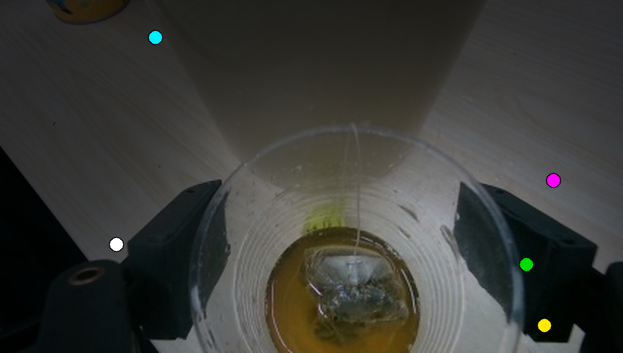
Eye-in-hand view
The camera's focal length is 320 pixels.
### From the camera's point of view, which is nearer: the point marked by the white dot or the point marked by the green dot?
point marked by the green dot

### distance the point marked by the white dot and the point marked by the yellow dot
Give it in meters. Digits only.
0.184

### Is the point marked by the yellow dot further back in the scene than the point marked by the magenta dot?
no

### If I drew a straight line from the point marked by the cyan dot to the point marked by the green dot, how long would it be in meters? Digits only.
0.300

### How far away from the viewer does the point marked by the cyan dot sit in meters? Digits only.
0.268

